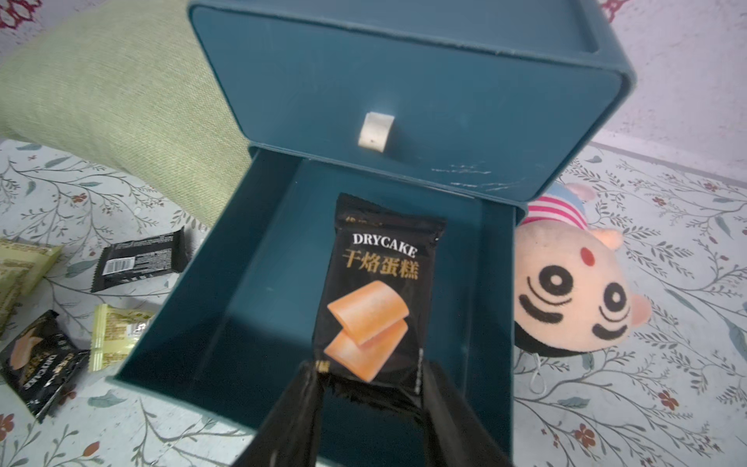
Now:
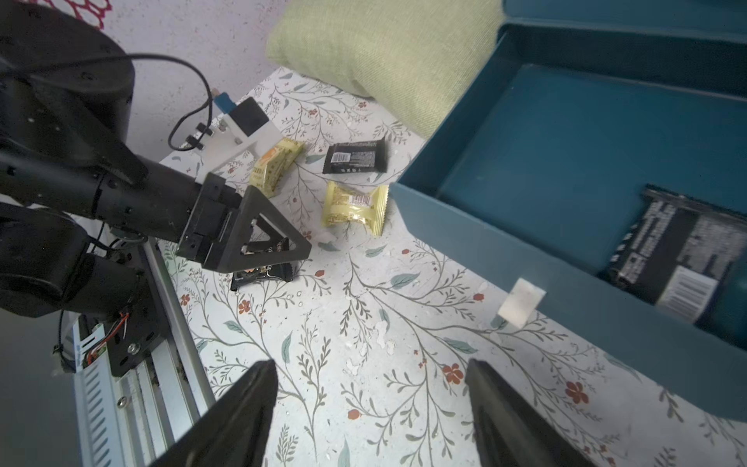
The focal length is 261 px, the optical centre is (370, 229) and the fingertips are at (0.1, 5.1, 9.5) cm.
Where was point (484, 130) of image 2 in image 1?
[271, 233]
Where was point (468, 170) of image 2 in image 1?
[258, 283]
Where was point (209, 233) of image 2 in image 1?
out of view
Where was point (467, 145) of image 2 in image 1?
[253, 253]
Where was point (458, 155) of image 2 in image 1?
[243, 268]
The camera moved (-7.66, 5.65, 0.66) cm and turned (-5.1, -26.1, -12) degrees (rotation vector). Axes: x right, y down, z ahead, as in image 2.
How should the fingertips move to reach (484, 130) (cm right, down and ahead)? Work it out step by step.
Same point in image 1: (271, 233)
Lens distortion: small
Corrected for the turn = (271, 233) rotated by (5.1, 26.1, 12) degrees = (397, 203)
Parallax in x = 397 - 484 = -87 px
Pixels from centre = 397 - 370 = 27 px
Depth = (focal length * move right - pixels from centre * move ahead) / parallax = (261 * (-7.66) - 27 * 0.66) / (-87) = (-1999.26 - 17.82) / (-87) = -2017.08 / (-87) = 23.2 cm
Right of the camera ~ 10.2 cm
Down from the camera ~ -8.1 cm
From the fingertips = (right, down, depth) - fingertips = (10.2, -8.1, 23.2) - (0.1, 5.1, 9.5) = (10.1, -13.2, 13.7) cm
Between the fingers? no
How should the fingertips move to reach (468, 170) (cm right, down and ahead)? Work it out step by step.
Same point in image 1: (258, 283)
Lens distortion: small
Corrected for the turn = (258, 283) rotated by (5.1, 26.1, 12) degrees = (377, 245)
Parallax in x = 377 - 468 = -91 px
Pixels from centre = 377 - 370 = 7 px
Depth = (focal length * move right - pixels from centre * move ahead) / parallax = (261 * (-7.66) - 7 * 0.66) / (-91) = (-1999.26 - 4.62) / (-91) = -2003.88 / (-91) = 22.0 cm
Right of the camera ~ 8.3 cm
Down from the camera ~ -4.6 cm
From the fingertips = (right, down, depth) - fingertips = (8.3, -4.6, 22.0) - (0.1, 5.1, 9.5) = (8.2, -9.7, 12.5) cm
Between the fingers? no
